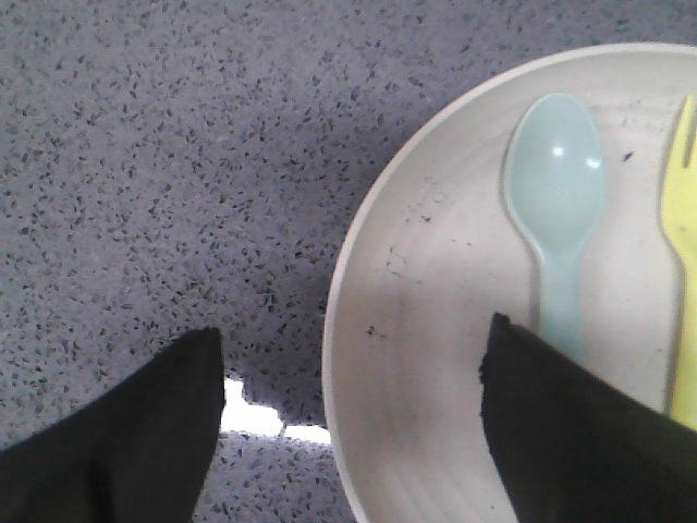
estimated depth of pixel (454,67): 0.201 m.
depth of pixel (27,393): 0.194 m.
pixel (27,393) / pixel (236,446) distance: 0.079 m.
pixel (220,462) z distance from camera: 0.186 m.
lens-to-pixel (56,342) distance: 0.196 m.
